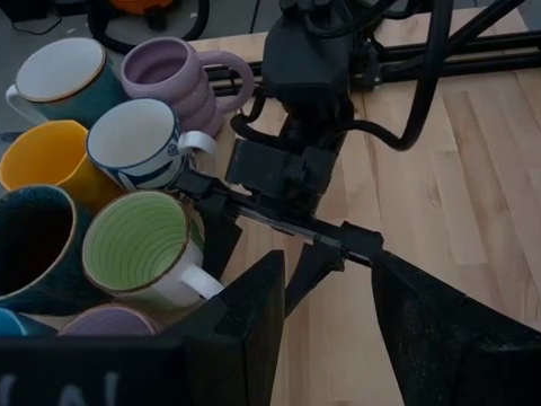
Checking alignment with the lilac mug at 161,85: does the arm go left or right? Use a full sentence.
Relative to the end effector, the lilac mug at 161,85 falls on the left.

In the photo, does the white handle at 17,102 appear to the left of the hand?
yes

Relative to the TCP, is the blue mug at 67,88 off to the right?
no

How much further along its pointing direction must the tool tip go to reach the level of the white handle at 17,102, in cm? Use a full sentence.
Looking down the gripper's axis, the fingertips are behind the white handle at 17,102 by 30.2 cm.

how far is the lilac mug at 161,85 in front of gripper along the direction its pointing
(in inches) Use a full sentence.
The gripper's remaining advance to be level with the lilac mug at 161,85 is 11.0 in.

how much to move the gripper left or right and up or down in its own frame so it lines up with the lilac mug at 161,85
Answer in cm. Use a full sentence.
The sideways and vertical offset from the gripper's axis to the lilac mug at 161,85 is 14.8 cm left and 4.6 cm up.

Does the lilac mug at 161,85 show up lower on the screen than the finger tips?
No.

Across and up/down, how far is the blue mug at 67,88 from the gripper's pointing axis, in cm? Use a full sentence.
The in-plane displacement from the gripper axis to the blue mug at 67,88 amounts to 23.7 cm left and 4.3 cm up.

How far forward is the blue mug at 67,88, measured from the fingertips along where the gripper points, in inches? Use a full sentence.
The blue mug at 67,88 lies ahead of the gripper tips, along the gripper axis, by 10.6 in.

